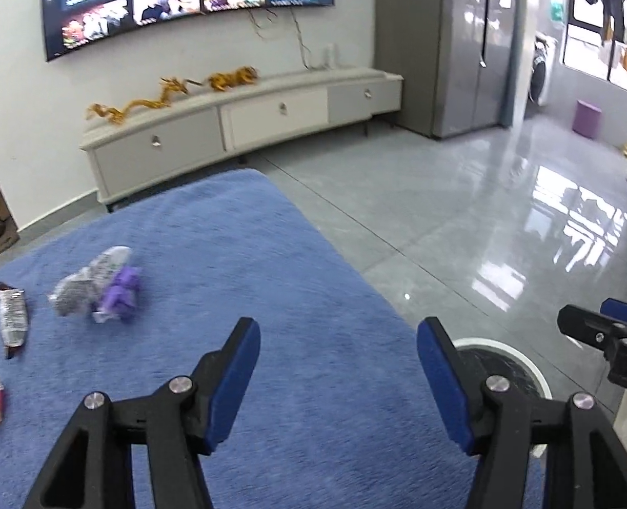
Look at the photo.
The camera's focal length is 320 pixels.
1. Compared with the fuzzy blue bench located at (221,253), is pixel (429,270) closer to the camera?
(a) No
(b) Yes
(a) No
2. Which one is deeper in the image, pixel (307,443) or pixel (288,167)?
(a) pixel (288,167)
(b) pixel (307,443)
(a) pixel (288,167)
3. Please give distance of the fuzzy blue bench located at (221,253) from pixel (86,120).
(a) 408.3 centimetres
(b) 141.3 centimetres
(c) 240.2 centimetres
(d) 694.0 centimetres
(b) 141.3 centimetres
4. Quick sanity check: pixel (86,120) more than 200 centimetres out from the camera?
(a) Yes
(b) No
(b) No
